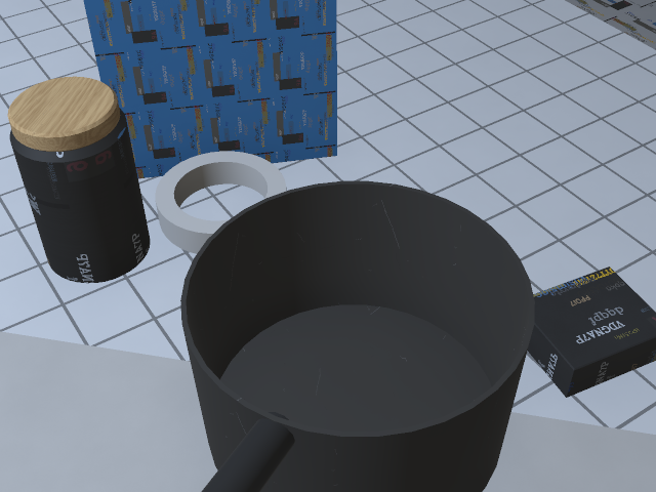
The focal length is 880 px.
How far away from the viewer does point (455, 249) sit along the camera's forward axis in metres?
0.572

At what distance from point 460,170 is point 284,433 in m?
0.396

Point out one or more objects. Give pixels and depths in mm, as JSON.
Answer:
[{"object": "box", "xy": [591, 331], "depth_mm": 587}, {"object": "jar", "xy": [80, 177], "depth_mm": 594}, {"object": "pot", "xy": [356, 341], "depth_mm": 617}]

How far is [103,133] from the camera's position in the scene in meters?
0.589

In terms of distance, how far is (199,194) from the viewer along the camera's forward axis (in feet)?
2.447

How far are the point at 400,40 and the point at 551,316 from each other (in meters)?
0.435

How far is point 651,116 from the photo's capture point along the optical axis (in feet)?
2.705

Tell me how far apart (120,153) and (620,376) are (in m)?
0.377

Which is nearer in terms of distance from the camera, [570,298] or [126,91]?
[570,298]

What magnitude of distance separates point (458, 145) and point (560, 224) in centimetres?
13.1

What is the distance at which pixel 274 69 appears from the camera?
28.02 inches

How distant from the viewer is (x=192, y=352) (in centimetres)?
46.7

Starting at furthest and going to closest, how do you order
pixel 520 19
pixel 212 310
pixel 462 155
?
pixel 520 19, pixel 462 155, pixel 212 310

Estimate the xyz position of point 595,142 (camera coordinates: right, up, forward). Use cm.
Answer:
(24.2, 9.3, 79.4)

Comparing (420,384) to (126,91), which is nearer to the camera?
(420,384)

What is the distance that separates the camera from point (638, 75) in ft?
2.879

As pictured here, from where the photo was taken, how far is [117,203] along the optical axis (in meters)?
0.625

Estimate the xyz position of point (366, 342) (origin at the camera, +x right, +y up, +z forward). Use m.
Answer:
(0.027, -0.068, 0.616)
